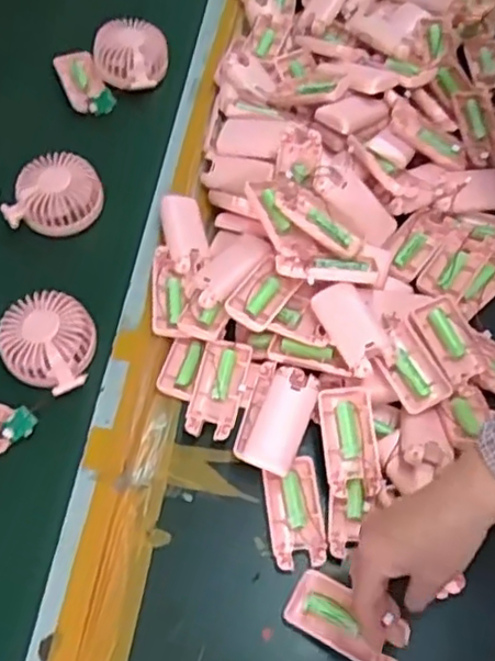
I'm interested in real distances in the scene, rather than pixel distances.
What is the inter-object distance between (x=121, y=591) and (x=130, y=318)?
0.254 meters

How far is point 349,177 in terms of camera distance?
686 millimetres

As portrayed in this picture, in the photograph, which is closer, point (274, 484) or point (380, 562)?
point (380, 562)

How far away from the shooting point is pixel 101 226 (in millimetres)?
734

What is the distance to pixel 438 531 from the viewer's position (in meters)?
0.445

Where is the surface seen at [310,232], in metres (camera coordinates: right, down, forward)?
(0.060, -0.094, 0.659)

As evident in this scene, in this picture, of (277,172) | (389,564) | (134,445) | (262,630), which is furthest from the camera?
(277,172)

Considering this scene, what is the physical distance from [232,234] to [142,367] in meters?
0.172

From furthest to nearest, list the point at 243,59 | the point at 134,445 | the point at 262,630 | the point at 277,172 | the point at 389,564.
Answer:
the point at 243,59 → the point at 277,172 → the point at 134,445 → the point at 262,630 → the point at 389,564

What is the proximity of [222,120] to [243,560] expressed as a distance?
47.5 cm

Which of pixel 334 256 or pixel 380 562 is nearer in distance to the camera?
pixel 380 562

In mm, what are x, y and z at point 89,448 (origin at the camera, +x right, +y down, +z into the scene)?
(-143, 107, 617)

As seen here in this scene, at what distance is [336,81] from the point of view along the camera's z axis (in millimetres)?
756

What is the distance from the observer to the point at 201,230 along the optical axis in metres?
0.718

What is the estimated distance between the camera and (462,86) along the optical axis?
0.801m

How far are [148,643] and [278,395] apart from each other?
23.2 cm

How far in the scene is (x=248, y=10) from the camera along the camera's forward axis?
3.026 ft

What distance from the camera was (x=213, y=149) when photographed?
2.486 feet

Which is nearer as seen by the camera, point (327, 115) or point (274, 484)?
point (274, 484)

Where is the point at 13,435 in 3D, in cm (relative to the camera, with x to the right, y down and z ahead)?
(-21.3, 9.5, 62.0)

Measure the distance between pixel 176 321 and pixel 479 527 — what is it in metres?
0.348

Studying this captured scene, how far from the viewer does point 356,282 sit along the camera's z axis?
648 mm

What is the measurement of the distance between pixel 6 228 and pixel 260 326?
0.999ft
